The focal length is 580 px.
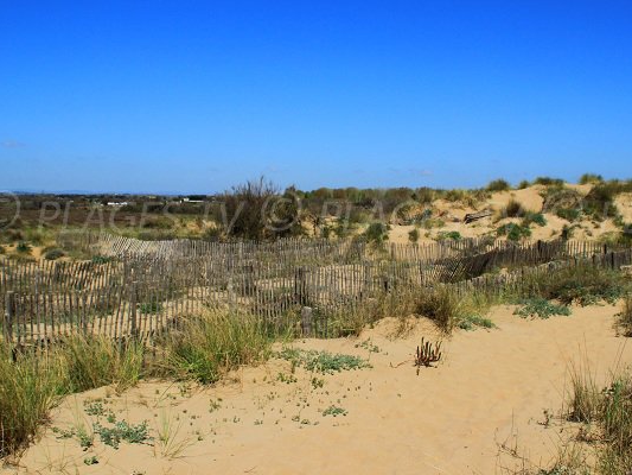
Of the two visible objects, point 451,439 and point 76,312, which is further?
point 76,312

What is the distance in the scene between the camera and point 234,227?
22.6 m

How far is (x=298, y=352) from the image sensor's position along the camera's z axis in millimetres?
7797

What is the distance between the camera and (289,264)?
14.1 m

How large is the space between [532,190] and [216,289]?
80.4 feet

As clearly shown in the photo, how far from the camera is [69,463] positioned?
4.53 meters

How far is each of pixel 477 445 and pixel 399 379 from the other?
6.24ft

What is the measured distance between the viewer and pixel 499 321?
404 inches

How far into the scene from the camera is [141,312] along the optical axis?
832 centimetres

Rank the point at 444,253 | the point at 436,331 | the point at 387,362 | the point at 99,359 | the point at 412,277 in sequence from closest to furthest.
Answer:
the point at 99,359
the point at 387,362
the point at 436,331
the point at 412,277
the point at 444,253

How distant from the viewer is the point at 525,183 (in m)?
33.2

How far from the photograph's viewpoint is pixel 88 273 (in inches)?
490

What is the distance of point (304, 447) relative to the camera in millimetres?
5215

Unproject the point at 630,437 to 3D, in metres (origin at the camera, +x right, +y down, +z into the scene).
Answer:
(2.70, 1.72, 5.01)

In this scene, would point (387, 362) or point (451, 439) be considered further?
point (387, 362)

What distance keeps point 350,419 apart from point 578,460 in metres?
2.12

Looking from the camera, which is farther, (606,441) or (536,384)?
(536,384)

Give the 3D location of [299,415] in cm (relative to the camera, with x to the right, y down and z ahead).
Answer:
(-17, 180, 593)

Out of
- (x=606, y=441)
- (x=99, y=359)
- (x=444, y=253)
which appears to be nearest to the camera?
(x=606, y=441)

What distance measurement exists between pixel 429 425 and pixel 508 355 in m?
3.06

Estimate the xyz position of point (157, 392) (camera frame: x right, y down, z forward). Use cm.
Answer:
(-171, 167, 628)

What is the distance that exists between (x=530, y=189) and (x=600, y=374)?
24891 millimetres

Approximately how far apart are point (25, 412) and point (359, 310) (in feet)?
18.5
